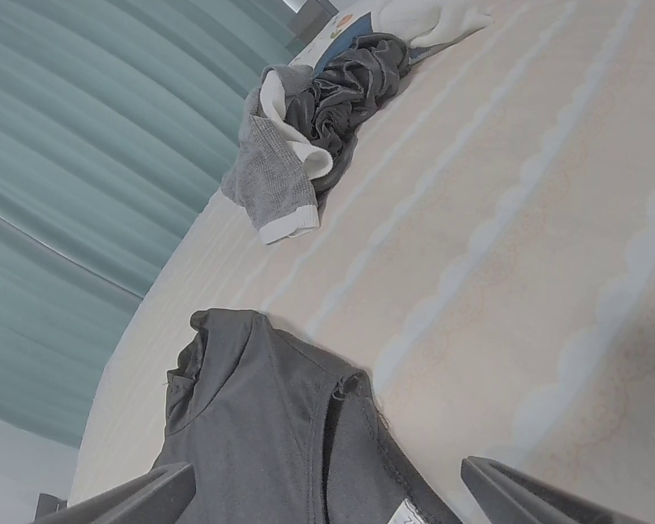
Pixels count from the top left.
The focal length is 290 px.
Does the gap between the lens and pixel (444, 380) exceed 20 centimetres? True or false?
false

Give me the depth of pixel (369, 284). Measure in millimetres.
The depth is 201 millimetres.

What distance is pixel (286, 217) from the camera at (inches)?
Pixel (286, 217) sits about 13.0 inches away.

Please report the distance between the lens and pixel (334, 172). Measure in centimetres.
33.5 centimetres or so.

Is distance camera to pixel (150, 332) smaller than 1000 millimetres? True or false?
true

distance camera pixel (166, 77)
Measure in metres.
Close to 1.224 metres.

